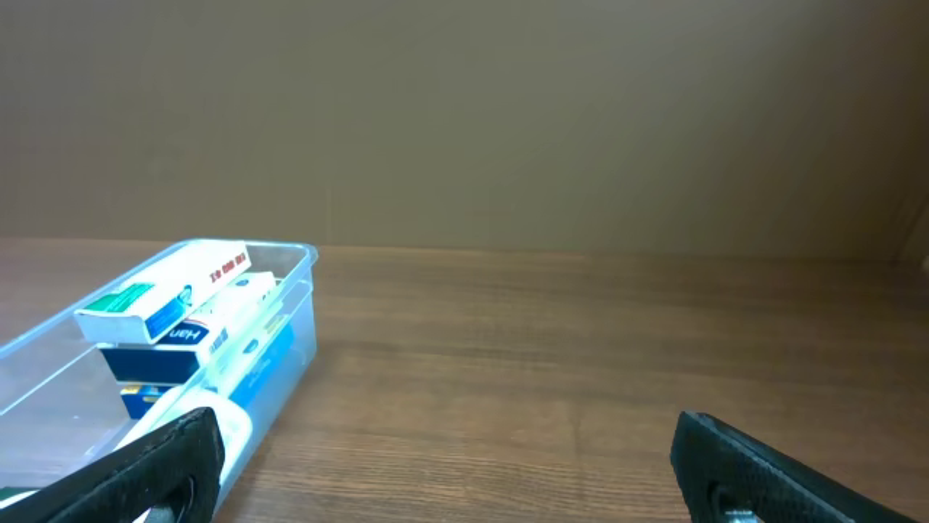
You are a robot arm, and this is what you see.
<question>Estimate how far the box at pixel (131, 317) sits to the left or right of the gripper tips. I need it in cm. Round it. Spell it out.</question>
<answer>Left: twenty-one centimetres</answer>
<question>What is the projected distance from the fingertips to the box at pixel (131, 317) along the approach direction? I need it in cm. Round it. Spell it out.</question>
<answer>Eighteen centimetres</answer>
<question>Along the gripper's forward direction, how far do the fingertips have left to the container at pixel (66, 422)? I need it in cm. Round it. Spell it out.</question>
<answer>Sixteen centimetres</answer>
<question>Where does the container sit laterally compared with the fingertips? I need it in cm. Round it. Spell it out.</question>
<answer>Left: twenty-six centimetres</answer>
